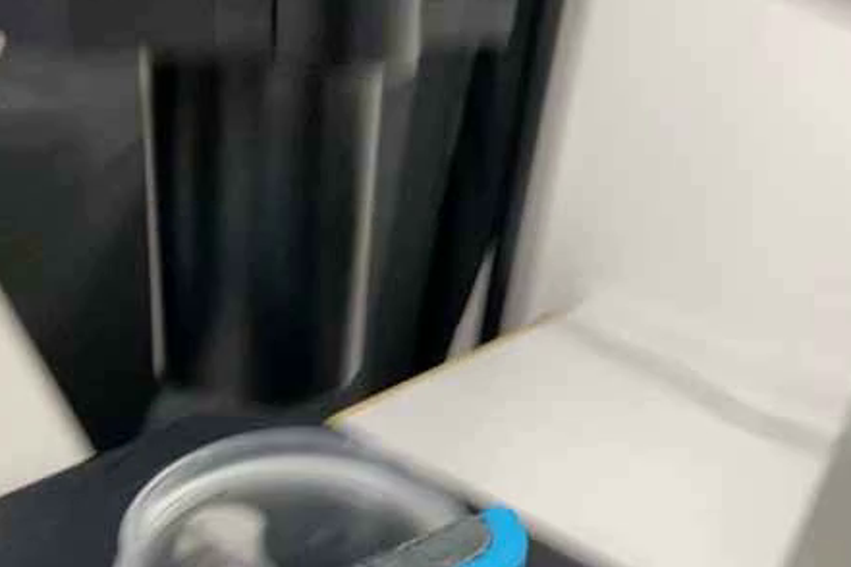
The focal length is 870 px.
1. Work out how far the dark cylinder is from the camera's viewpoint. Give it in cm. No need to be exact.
about 16 cm
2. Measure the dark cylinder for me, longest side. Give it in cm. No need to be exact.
about 7 cm
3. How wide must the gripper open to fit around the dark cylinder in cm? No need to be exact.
about 4 cm
